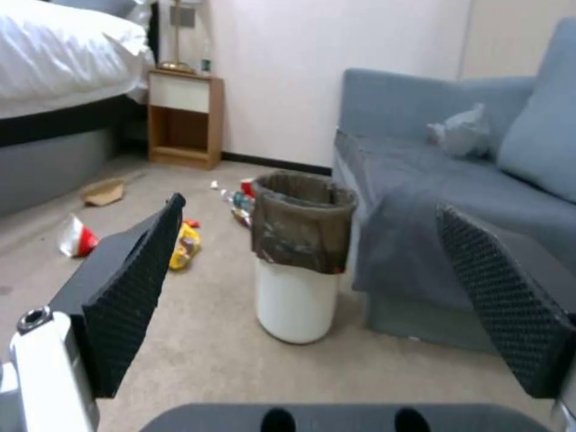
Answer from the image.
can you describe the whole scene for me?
it's a room with a bed on the left, a small wooden nightstand by the wall and a blue-grey sofa on the right. a white bin with a dark liner stands in the middle, and there are bits of litter and wrappers on the beige carpet. two dark gripper fingers show at the sides of the view.
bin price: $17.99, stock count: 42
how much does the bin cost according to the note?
$17.99
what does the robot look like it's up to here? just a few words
probably picking up litter
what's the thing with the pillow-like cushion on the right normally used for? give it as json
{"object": "sofa", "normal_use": "sitting or lounging"}
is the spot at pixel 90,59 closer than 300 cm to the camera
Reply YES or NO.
YES
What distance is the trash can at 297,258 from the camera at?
about 61 cm
